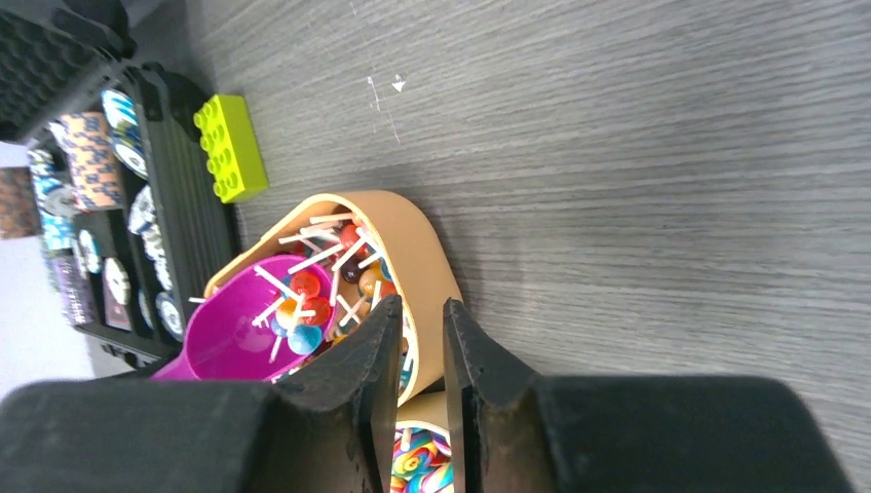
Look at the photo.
What depth would a depth sensor at the camera report for the yellow-green block, in cm?

28.3 cm.

How far would my fingertips travel in a straight line to get to the magenta scoop, in cm?

16.7 cm.

Sideways move to line up with the yellow-green block, please. Measure in cm.

12.5 cm to the left.

